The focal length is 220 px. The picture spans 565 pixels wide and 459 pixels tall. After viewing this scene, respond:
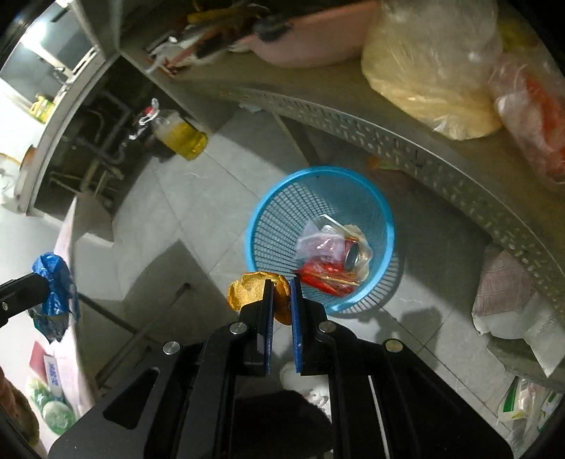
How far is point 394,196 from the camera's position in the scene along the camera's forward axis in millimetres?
494

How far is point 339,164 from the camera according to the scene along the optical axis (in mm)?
594

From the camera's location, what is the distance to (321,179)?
1.251 feet

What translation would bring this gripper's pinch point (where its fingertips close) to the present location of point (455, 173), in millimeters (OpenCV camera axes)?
(151, -88, 8)

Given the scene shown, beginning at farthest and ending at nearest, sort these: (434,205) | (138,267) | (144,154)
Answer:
(144,154)
(138,267)
(434,205)

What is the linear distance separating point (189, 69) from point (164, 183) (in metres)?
0.644

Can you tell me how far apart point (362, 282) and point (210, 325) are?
478mm

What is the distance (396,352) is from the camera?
0.187 feet

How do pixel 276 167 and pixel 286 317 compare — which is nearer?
pixel 286 317

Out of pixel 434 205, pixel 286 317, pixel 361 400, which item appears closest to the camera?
pixel 361 400

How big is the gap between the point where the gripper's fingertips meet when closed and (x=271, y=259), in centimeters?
29.2

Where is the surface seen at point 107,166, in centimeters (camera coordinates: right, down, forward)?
(-121.1, -47.4, 110.8)

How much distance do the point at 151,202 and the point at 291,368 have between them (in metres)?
1.066

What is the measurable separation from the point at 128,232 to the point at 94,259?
30.2cm

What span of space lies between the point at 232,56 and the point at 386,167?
46.9 cm

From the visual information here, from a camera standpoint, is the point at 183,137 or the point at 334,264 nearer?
the point at 334,264

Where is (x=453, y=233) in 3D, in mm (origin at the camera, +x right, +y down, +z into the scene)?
(412, 0, 394)

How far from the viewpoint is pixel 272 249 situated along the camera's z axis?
424 mm

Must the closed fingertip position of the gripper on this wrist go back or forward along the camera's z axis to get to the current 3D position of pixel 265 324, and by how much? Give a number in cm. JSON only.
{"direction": "back", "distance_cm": 5.0}

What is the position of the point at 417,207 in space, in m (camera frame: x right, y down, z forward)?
(0.339, -0.066, 0.458)

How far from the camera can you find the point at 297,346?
0.227 feet

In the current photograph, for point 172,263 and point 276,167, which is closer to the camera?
point 276,167

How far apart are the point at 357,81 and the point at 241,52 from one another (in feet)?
1.233

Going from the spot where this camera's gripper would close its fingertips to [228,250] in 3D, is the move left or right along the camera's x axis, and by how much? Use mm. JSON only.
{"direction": "left", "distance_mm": 168}

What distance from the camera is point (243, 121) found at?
89.3cm

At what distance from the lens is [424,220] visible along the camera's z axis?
441mm

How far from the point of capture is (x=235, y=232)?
0.696 metres
